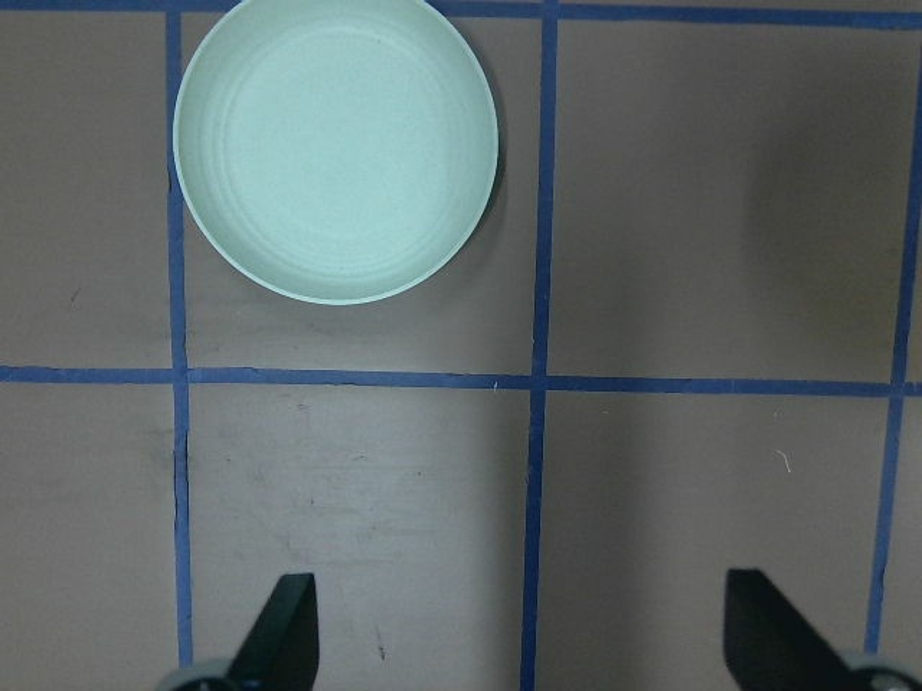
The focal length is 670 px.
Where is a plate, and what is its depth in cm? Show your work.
Pixel: (337, 137)
Endpoints: (175, 151), (497, 151)
Size in the image = 497 - 175 = 322 px
True size: about 20.0 cm
Depth = focal length * true size / size in the image = 670 * 20.0 / 322 = 41.6 cm
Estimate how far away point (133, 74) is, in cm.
43.2
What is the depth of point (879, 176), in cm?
43.6
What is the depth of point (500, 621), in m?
0.470
